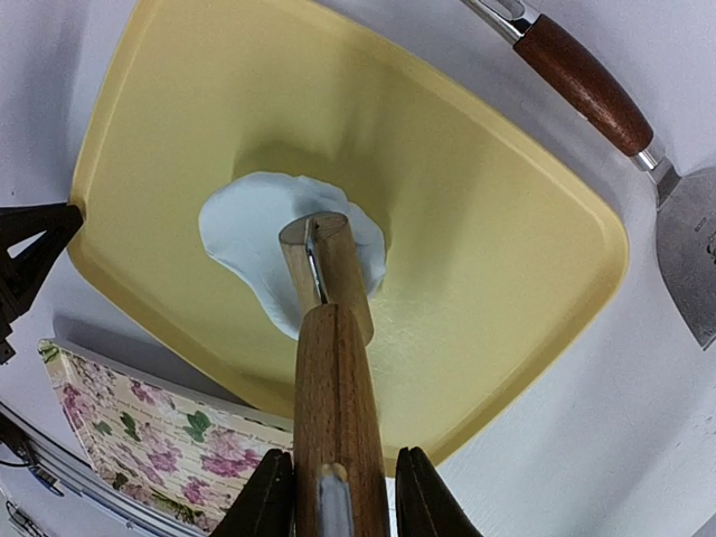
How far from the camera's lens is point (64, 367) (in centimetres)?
28.1

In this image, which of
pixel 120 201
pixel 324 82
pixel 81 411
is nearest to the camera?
pixel 324 82

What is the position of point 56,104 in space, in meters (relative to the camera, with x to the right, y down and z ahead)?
(-0.214, -0.120, 0.207)

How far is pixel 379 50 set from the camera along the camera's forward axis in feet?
0.545

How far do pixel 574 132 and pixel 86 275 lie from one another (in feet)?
1.060

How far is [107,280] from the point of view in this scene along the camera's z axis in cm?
24.2

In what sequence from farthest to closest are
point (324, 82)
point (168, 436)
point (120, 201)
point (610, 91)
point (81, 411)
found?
1. point (81, 411)
2. point (168, 436)
3. point (120, 201)
4. point (324, 82)
5. point (610, 91)

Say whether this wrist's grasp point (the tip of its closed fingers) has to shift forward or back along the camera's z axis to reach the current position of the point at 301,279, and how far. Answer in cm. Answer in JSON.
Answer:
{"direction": "forward", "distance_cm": 4.6}

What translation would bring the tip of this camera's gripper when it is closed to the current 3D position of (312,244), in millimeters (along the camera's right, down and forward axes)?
(-16, -60, 45)

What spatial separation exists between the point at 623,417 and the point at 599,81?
0.712 ft

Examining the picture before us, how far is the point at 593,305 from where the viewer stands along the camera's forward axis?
0.186m

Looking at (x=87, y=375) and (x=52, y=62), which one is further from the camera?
(x=87, y=375)

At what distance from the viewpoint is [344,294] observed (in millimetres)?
140

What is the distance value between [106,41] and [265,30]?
4.61 inches

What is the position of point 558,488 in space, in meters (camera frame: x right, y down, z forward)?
(0.164, 0.172, 0.238)

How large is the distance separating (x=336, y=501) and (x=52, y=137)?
0.987 ft

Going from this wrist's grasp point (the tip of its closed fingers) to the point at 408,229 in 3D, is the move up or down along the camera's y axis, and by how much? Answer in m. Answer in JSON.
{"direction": "up", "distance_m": 0.071}

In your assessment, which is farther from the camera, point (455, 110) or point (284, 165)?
point (284, 165)

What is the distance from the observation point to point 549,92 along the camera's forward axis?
0.158 m

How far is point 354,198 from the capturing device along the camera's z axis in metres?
0.194

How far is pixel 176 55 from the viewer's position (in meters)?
0.183

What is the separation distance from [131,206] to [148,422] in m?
0.179

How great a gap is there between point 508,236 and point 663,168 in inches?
3.77

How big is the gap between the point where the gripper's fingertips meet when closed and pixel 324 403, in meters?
0.019

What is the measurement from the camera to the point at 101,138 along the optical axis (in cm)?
20.8

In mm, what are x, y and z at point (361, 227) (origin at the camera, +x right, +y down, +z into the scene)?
(5, -18, 166)

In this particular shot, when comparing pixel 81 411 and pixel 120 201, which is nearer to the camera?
pixel 120 201
